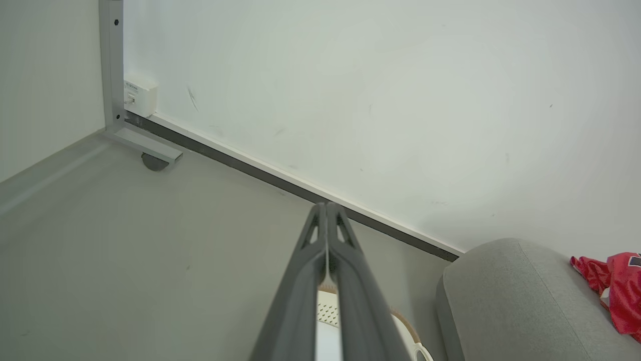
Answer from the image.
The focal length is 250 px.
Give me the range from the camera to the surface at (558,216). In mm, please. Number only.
798
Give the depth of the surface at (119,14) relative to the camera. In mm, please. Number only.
468
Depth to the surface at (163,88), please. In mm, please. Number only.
701
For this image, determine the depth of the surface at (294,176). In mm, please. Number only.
825
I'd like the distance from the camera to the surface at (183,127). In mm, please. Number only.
760
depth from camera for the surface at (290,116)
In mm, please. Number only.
708
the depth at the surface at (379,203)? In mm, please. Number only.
856
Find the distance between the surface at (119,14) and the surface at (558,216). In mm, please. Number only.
1337
